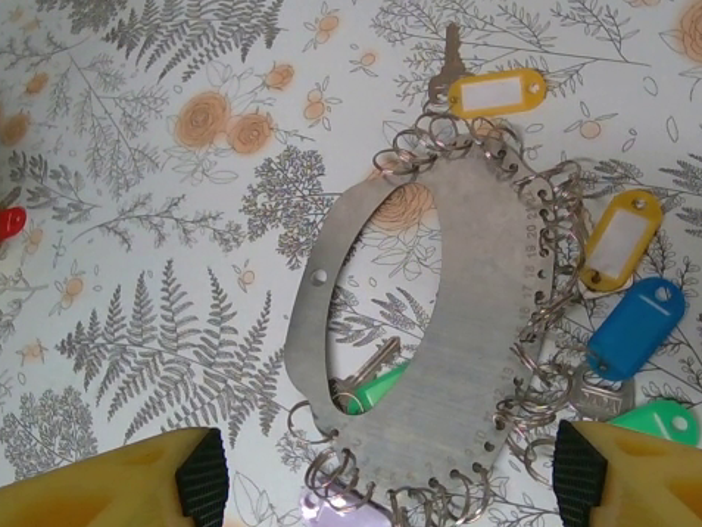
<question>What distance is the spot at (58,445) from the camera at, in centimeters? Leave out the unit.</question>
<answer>33.1</answer>
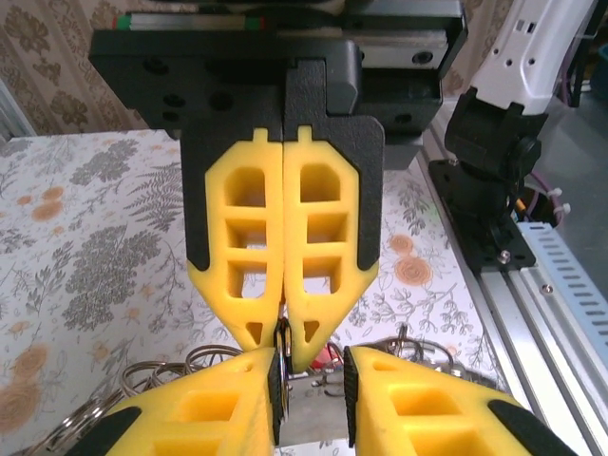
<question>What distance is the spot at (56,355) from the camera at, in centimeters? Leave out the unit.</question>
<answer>35.5</answer>
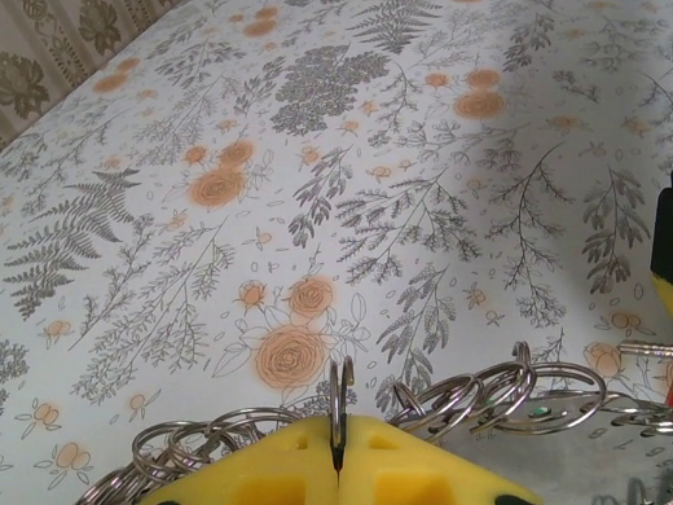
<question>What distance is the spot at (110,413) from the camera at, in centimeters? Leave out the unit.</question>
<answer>27.5</answer>
